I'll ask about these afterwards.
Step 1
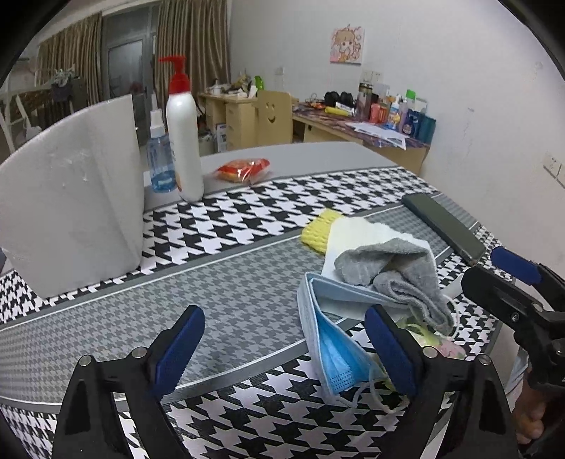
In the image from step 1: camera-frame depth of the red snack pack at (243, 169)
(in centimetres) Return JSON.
{"value_cm": 31.6}
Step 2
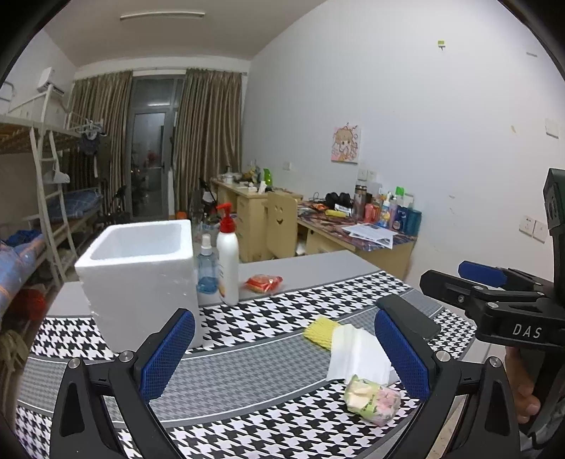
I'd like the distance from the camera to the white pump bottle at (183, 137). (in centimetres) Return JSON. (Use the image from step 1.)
{"value_cm": 22.3}
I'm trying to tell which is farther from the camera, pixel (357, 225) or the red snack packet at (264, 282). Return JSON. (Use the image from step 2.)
{"value": "pixel (357, 225)"}
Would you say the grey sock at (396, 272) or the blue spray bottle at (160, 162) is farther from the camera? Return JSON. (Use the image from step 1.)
{"value": "blue spray bottle"}
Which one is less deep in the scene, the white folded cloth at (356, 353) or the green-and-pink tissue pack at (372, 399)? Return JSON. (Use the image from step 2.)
{"value": "green-and-pink tissue pack"}
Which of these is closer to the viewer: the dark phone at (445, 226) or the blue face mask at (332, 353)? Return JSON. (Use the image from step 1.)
{"value": "blue face mask"}
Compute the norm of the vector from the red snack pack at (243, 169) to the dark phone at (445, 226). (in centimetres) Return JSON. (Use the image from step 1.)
{"value_cm": 31.8}
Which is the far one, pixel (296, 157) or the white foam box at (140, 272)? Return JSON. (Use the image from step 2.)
{"value": "pixel (296, 157)"}
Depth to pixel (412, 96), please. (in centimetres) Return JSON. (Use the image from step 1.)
{"value_cm": 84.5}
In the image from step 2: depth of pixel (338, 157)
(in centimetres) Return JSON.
{"value_cm": 166.6}
